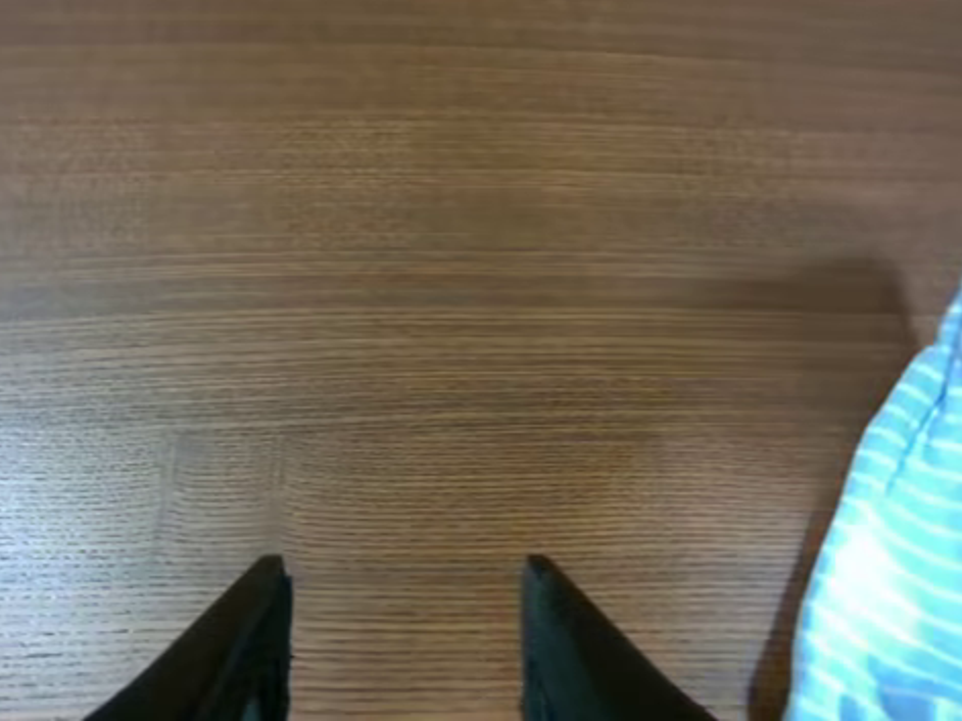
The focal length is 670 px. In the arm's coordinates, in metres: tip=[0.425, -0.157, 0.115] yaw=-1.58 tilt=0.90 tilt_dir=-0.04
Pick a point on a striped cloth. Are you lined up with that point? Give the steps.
Striped cloth: at (930, 632)
Where the gripper would land if lowered vertically: (390, 631)
Error right in the picture ≈ 0.173 m
Error up in the picture ≈ 0.001 m
Picture right, in the arm's axes = (cos(yaw), sin(yaw)) = (cos(-1.58), sin(-1.58)) = (-0.009, -1.000)
Picture up, in the arm's axes = (-sin(yaw), cos(yaw)) = (1.000, -0.009)
Move = error right × picture right + error up × picture up = 0.173 × (-0.009, -1.000) + 0.001 × (1.000, -0.009) = (-0.001, -0.173) m
New position = tip + move = (0.425, -0.157) + (-0.001, -0.173) = (0.424, -0.330) m
Length of the move = √((-0.001)² + (-0.173)²) = 0.173 m
Lined up (within 0.02 m)? 0.173 ≥ 0.02, so no
